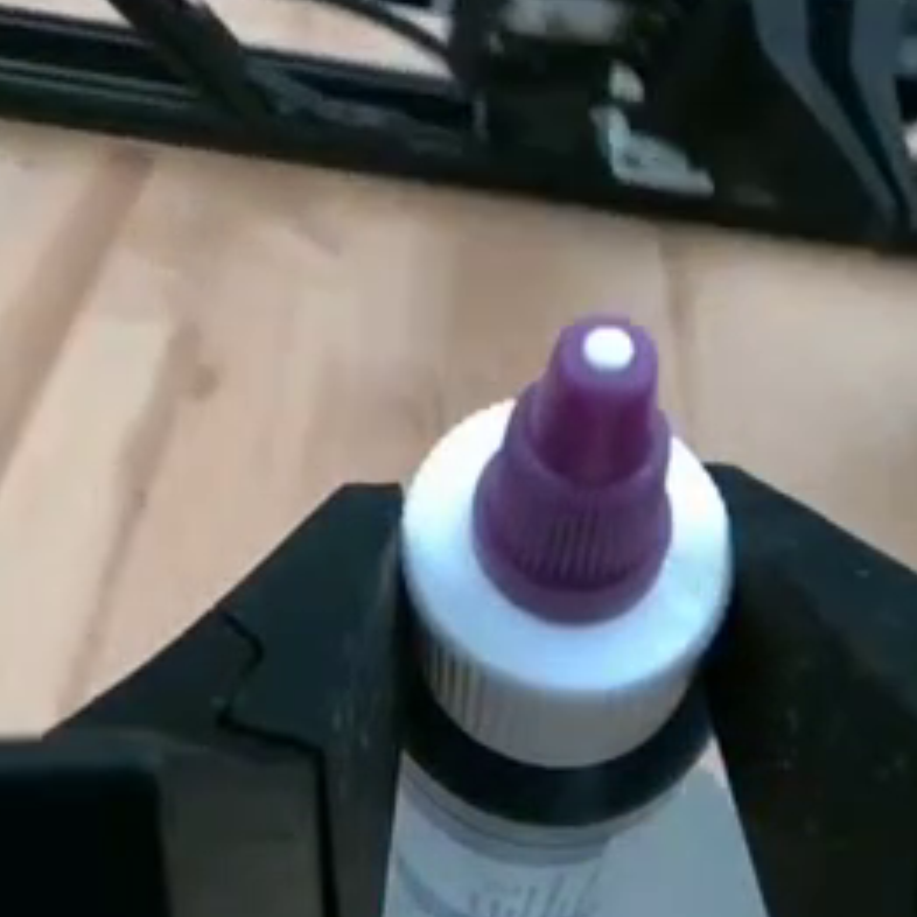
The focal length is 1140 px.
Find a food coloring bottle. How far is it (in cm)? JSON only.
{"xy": [565, 540], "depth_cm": 8.6}
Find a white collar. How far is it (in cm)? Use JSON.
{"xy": [547, 726], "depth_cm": 9.1}
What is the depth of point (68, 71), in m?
0.531
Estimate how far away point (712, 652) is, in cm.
9.6
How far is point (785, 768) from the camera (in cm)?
8.3
